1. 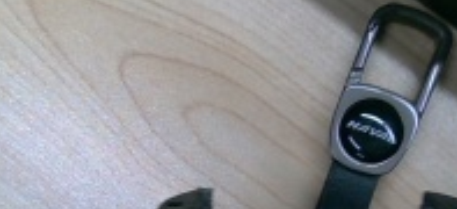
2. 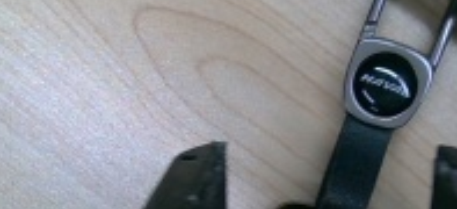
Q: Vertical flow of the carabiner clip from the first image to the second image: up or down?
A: up
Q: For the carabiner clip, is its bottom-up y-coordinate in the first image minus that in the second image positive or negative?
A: negative
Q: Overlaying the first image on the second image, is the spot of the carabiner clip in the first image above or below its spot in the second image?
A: below
